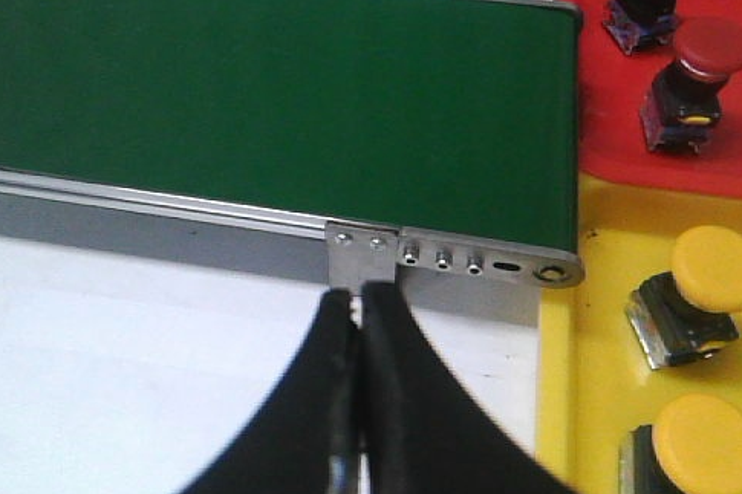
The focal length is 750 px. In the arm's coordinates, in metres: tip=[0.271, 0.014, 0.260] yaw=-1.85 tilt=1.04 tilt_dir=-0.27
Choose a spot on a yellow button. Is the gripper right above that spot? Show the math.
Yellow button: pixel (710, 448)
Spot straight below the gripper: below the image
Gap right in the image: about 0.114 m
Gap up in the image: about 0.034 m
Image right, in the arm's axes = (cos(yaw), sin(yaw)) = (cos(-1.85), sin(-1.85)) = (-0.276, -0.961)
Image up, in the arm's axes = (-sin(yaw), cos(yaw)) = (0.961, -0.276)
Move = gap right * image right + gap up * image up = 0.114 * (-0.276, -0.961) + 0.034 * (0.961, -0.276) = (0.001, -0.119) m
Goal = tip + move = (0.271, 0.014) + (0.001, -0.119) = (0.272, -0.105) m
Distance to move = sqrt(0.001^2 + (-0.119)^2) = 0.119 m
Lined up (within 0.02 m)? 0.119 >= 0.02, so no
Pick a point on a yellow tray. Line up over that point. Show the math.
Yellow tray: pixel (597, 386)
Spot straight below the gripper: below the image
Gap right in the image: about 0.100 m
Gap up in the image: about 0.084 m
Image right, in the arm's axes = (cos(yaw), sin(yaw)) = (cos(-1.85), sin(-1.85)) = (-0.276, -0.961)
Image up, in the arm's axes = (-sin(yaw), cos(yaw)) = (0.961, -0.276)
Move = gap right * image right + gap up * image up = 0.100 * (-0.276, -0.961) + 0.084 * (0.961, -0.276) = (0.053, -0.119) m
Goal = tip + move = (0.271, 0.014) + (0.053, -0.119) = (0.324, -0.105) m
Distance to move = sqrt(0.053^2 + (-0.119)^2) = 0.130 m
Lined up before the move (within 0.02 m)? 0.130 >= 0.02, so no
